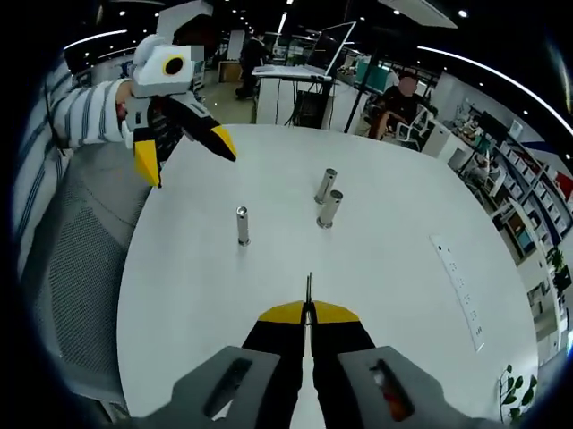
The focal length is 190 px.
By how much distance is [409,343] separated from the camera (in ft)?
0.622

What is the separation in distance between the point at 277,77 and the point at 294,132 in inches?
8.20

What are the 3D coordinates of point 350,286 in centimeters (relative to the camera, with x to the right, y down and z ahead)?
(7.2, 9.3, 24.1)

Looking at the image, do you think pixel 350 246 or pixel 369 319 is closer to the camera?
pixel 369 319

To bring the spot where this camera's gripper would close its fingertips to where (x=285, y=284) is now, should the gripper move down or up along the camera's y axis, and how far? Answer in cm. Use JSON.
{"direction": "down", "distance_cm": 2.1}

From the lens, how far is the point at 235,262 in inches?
9.21

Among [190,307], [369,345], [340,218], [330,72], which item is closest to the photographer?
[369,345]

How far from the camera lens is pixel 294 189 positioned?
34.9 cm

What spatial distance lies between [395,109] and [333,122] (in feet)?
2.467

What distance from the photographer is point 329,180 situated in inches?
11.87

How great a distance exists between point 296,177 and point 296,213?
9.8cm

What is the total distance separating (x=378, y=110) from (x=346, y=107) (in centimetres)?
39.2

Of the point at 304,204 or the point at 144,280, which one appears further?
the point at 304,204

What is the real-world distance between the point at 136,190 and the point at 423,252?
22.75 inches

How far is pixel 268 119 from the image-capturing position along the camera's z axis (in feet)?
6.125

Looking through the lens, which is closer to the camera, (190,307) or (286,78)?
(190,307)

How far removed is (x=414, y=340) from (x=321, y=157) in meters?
0.431

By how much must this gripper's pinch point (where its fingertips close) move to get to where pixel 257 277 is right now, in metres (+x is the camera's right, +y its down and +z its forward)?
(-0.055, 0.012, 0.102)

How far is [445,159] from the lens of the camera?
242.8cm

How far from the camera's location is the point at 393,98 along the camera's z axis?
1.593 m

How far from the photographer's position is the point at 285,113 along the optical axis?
1.808 m

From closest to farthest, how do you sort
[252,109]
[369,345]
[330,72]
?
[369,345], [330,72], [252,109]

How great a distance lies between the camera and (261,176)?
1.175 feet

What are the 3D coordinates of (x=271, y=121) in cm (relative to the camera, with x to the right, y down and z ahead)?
(-28.8, -107.3, 187.7)

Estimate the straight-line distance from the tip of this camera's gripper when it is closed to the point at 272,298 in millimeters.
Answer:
100

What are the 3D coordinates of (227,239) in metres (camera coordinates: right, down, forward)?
(-0.099, 0.030, 0.254)

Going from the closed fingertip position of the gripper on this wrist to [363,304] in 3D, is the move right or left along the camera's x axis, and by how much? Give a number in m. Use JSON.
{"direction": "right", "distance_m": 0.085}
